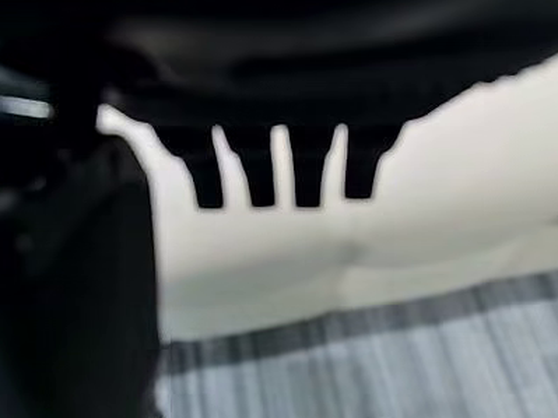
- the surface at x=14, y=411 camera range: 3.0 in.
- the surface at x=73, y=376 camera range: 3.2 in.
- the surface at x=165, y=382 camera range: 23.8 in.
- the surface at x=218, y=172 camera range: 5.1 in.
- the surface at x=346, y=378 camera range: 22.7 in.
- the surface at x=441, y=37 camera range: 2.2 in.
